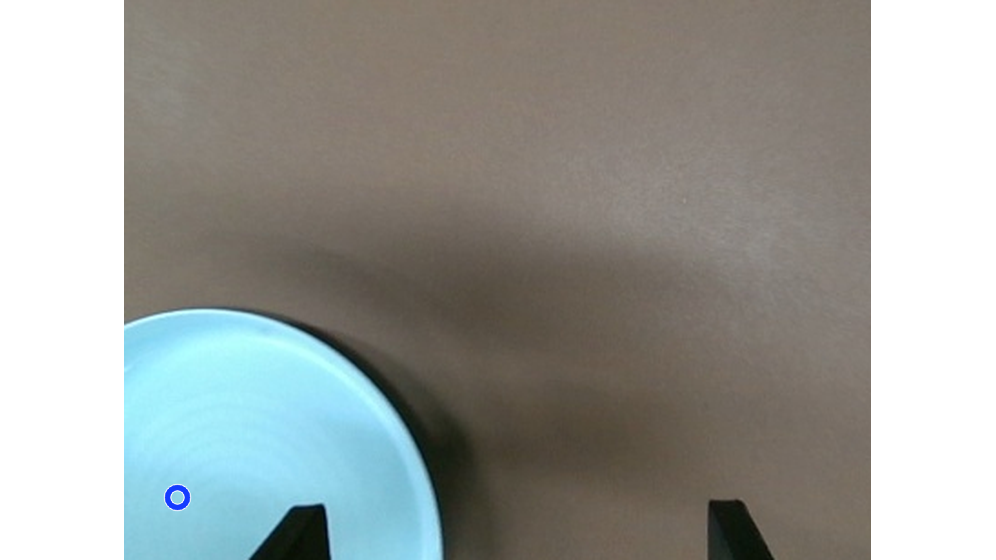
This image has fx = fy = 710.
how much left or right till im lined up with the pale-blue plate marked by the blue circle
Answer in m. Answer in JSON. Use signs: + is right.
{"right_m": -0.150}

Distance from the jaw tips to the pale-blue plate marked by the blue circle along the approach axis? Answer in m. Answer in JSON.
{"result_m": 0.125}

